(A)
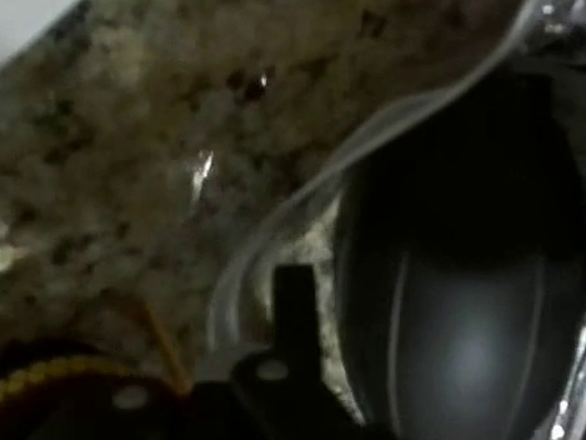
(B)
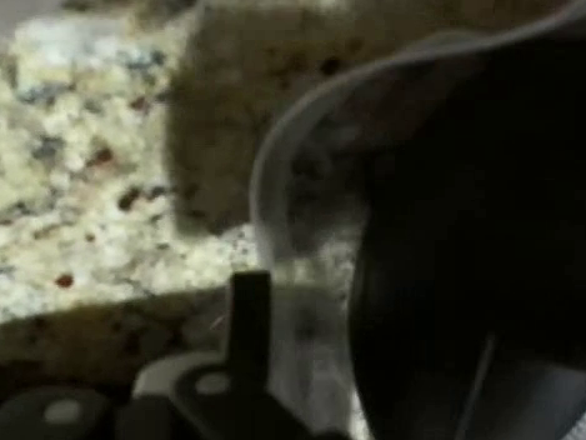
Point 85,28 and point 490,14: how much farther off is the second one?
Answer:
30 mm.
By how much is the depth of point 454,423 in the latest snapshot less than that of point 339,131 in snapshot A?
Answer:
27 mm.
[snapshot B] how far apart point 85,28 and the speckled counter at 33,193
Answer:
31 mm.
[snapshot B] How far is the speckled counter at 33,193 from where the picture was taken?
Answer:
166 mm.
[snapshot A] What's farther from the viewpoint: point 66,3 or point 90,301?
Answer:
Point 90,301.
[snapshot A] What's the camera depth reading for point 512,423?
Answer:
177 mm.
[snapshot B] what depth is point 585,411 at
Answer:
165 mm.
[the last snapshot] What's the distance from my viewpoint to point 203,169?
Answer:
178 mm.
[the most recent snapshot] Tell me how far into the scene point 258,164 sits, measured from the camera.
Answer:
180 mm.
